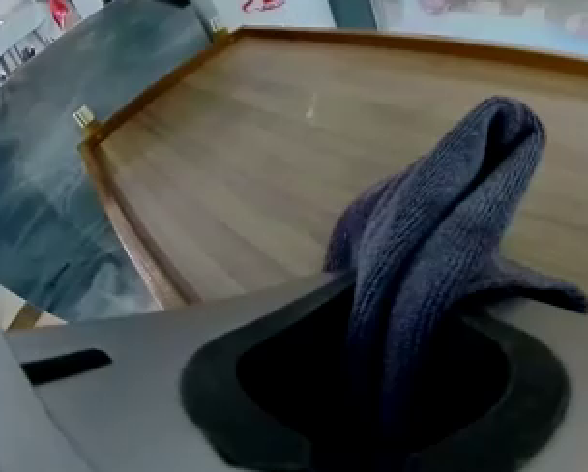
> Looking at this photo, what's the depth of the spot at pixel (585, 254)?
10.1cm.
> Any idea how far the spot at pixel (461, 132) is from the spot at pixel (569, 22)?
68.5cm.
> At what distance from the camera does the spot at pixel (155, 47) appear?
38.2cm.
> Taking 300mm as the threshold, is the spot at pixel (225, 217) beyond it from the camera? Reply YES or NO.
NO.
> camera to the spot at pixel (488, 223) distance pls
7.3cm.
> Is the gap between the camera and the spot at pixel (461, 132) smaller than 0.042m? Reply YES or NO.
NO.
